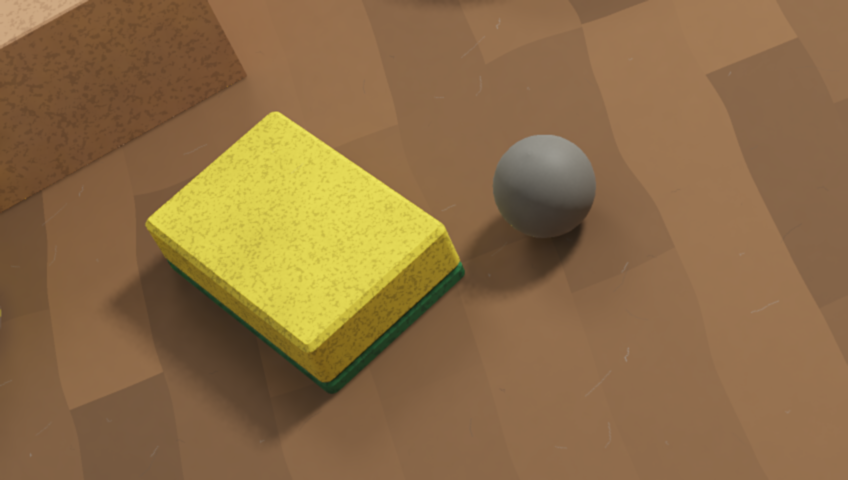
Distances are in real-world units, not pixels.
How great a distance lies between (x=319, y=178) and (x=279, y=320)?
0.208ft

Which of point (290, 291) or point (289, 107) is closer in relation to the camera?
point (290, 291)

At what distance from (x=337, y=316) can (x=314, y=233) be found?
41mm

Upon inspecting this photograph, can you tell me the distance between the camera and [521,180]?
0.77m

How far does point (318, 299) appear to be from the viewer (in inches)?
30.31

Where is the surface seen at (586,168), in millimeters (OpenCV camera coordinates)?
(56, -25, 774)

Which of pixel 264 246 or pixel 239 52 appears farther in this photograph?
pixel 239 52

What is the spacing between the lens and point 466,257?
79.9 cm

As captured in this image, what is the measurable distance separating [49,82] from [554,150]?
20.9 cm

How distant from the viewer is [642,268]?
0.77m

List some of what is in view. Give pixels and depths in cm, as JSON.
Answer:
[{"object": "ball", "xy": [544, 186], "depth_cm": 76.6}]

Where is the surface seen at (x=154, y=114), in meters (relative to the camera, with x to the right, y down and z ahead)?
(-0.106, -0.050, 0.888)

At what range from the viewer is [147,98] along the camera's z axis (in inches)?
34.71

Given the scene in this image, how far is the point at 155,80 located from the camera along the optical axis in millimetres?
878

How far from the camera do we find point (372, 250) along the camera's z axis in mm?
777

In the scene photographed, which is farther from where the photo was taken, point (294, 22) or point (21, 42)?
point (294, 22)

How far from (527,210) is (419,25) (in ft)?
0.46

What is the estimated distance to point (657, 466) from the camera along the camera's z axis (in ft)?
2.35
